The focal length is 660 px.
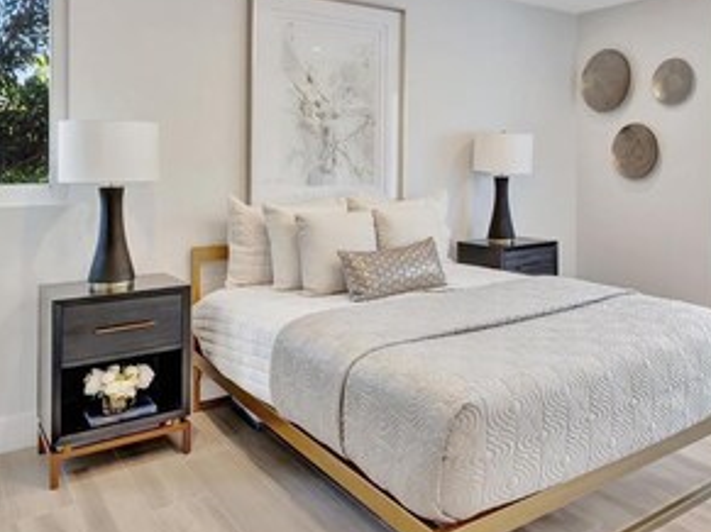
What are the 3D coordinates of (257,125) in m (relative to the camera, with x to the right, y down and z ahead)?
(-0.54, -0.83, 3.91)

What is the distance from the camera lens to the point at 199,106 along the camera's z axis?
3766mm

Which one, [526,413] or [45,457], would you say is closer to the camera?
[526,413]

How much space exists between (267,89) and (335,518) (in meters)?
2.34

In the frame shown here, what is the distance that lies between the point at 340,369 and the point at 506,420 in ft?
2.10

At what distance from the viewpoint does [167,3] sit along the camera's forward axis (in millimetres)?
3605

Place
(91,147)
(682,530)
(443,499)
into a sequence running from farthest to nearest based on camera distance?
1. (91,147)
2. (682,530)
3. (443,499)

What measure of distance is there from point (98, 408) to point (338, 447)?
1.46 metres

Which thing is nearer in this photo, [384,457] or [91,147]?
[384,457]

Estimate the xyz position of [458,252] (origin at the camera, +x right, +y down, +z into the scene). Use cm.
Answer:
(76, -11, 470)

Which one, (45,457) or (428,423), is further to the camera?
(45,457)

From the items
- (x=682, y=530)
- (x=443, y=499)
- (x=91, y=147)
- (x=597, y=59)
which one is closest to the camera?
(x=443, y=499)

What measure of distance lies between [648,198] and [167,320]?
11.2ft

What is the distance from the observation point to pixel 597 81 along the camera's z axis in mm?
4896

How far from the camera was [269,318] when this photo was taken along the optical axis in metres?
3.02

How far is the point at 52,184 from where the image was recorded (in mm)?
3542

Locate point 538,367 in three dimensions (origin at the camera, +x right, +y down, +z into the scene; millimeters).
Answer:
(619, 329, 2189)

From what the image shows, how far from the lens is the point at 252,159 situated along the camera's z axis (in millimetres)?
3929

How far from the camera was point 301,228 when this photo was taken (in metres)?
3.51

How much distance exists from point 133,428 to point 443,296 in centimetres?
148

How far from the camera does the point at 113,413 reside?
3.31m

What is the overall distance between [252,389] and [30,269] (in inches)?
51.2

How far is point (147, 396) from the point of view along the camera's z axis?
353 cm
